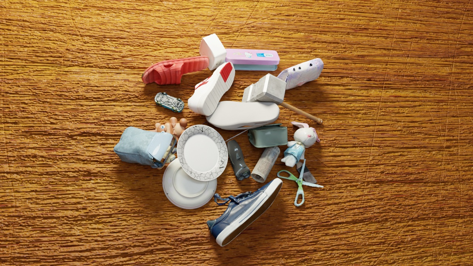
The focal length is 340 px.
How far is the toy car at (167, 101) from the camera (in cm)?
119.1
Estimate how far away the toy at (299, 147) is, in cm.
120.0
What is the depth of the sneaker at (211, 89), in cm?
121.4
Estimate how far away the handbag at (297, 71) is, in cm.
128.0
